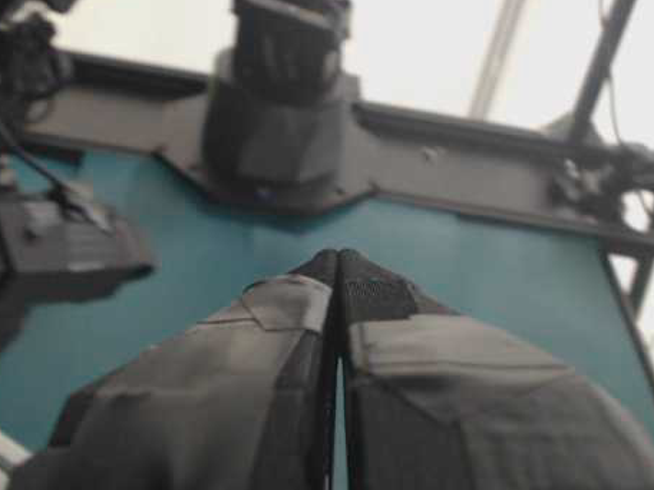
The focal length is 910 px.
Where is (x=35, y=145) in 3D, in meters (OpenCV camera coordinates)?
(-0.252, -0.086, 0.795)

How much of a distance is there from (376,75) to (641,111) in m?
0.47

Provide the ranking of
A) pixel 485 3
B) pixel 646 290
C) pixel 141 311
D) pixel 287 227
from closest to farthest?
pixel 141 311, pixel 287 227, pixel 646 290, pixel 485 3

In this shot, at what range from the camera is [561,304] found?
0.75 meters

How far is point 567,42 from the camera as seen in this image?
155.4 centimetres

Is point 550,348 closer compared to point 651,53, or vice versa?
point 550,348

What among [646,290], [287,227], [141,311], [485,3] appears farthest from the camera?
[485,3]

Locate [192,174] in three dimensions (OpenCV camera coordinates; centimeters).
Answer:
(-11.3, -6.0, 77.5)

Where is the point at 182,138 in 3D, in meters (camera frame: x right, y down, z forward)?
(-0.128, -0.095, 0.816)

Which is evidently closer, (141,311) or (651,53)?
(141,311)

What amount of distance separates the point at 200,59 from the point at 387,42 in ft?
1.05

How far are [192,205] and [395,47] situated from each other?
885 mm

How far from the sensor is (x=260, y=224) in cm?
75.8

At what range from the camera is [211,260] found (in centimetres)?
70.9

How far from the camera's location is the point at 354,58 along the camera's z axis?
5.158ft

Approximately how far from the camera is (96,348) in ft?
2.01

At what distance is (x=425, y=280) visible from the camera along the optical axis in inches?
29.06

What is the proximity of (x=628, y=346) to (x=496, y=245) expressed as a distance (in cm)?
14.4

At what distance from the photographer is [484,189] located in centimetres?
88.0

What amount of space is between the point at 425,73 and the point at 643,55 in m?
0.37

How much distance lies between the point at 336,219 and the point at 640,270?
0.30 metres

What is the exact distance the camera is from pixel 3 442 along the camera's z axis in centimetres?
50.4

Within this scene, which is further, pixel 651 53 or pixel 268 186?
pixel 651 53
